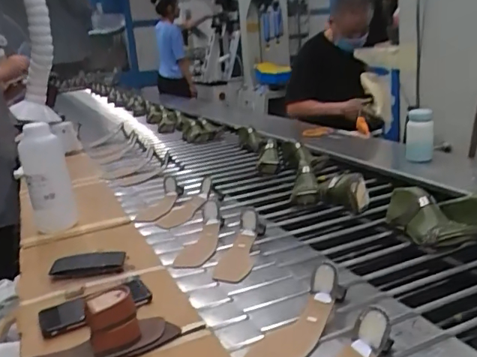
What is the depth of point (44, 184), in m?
1.021
